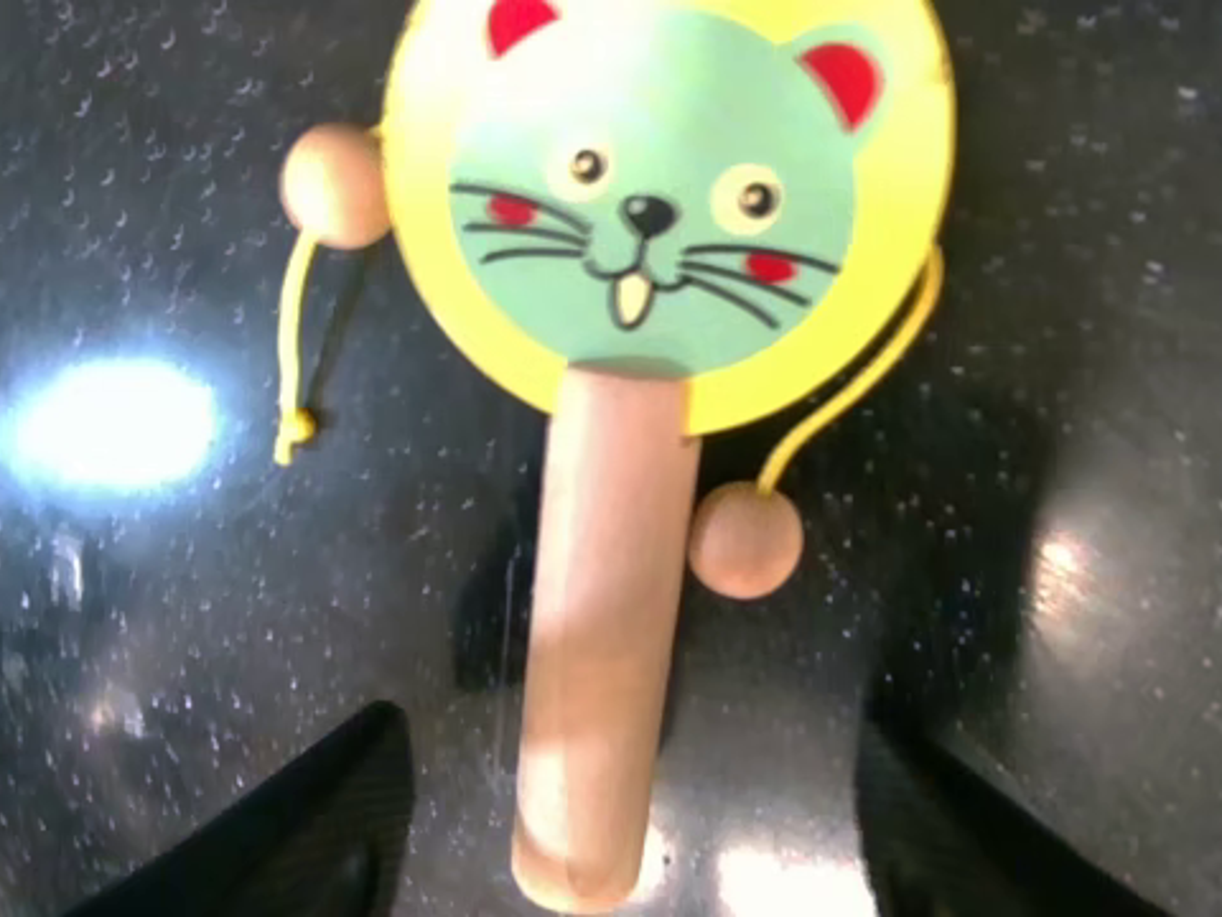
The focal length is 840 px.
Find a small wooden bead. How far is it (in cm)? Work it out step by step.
Pixel: (747, 523)
Edges: (695, 520), (795, 565)
Size in the image = √((795 - 695)² + (565 - 520)²) = 110 px
True size ≈ 1.1 cm
Depth = focal length · true size / size in the image = 840 · 1.1 / 110 = 8.4 cm
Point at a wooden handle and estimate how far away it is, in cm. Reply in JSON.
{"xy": [625, 457], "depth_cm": 7.7}
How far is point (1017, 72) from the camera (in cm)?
7.4
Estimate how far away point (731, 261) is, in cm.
7.4
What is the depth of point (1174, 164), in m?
0.074
